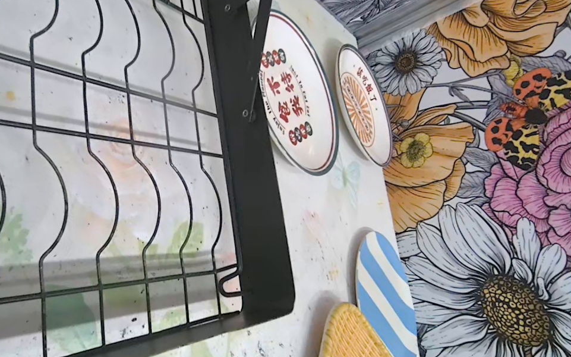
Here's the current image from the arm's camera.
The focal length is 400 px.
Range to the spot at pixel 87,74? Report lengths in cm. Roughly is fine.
26 centimetres

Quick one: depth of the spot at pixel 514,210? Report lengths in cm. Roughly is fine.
75 centimetres

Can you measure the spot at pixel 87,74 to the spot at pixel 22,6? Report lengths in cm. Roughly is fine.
6 centimetres

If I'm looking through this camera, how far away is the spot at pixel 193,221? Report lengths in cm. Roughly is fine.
33 centimetres

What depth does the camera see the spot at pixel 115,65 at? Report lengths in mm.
283 millimetres

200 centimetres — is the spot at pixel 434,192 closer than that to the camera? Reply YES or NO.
YES

